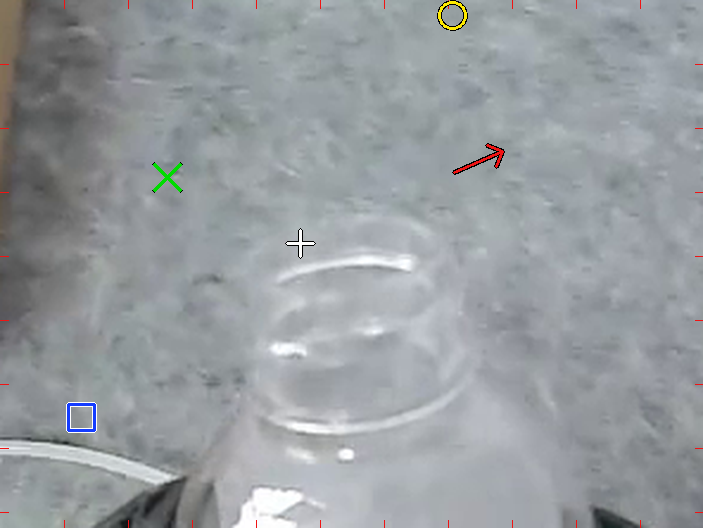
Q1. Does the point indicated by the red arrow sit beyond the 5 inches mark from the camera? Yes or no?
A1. Yes

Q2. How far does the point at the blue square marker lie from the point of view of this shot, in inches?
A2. 10 inches

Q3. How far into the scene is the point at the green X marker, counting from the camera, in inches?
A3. 11 inches

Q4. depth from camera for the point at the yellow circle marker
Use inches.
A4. 12 inches

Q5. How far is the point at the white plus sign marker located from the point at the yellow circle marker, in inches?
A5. 3 inches

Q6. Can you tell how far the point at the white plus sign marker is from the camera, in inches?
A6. 10 inches

